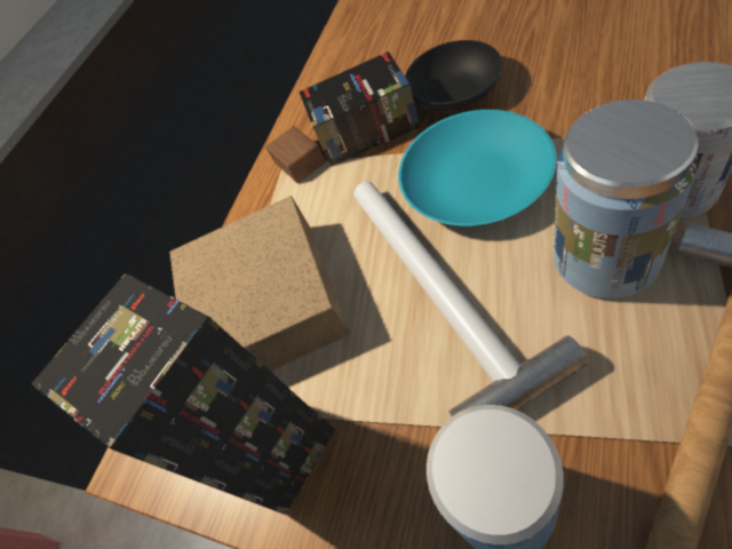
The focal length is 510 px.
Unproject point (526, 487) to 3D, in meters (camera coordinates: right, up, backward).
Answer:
(0.085, -0.113, -0.272)

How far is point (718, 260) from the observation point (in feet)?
1.329

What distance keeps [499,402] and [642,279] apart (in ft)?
0.491

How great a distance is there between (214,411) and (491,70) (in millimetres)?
499

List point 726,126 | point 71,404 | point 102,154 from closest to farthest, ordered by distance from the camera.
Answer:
point 71,404 < point 726,126 < point 102,154

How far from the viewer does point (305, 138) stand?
1.961 feet

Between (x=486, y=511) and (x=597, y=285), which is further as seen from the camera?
(x=597, y=285)

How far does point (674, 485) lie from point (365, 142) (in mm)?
438

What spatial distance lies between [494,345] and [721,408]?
0.501ft

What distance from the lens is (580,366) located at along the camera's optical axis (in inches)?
15.30

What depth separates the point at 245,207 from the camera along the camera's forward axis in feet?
2.006

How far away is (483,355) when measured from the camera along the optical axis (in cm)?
40.7

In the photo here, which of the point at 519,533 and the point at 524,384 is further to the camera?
the point at 524,384

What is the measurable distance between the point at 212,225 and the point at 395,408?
1.831ft

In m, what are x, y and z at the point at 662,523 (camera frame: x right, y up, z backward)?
(0.185, -0.155, -0.319)

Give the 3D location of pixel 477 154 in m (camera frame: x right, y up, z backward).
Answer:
(0.119, 0.128, -0.547)

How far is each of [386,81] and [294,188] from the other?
158 millimetres

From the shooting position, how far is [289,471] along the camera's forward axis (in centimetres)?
38.8

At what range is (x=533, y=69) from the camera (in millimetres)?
604

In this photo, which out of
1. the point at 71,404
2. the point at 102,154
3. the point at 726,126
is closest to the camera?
the point at 71,404

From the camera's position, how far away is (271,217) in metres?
0.509

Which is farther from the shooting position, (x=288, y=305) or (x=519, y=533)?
(x=288, y=305)

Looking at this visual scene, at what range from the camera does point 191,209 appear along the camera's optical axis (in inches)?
32.16
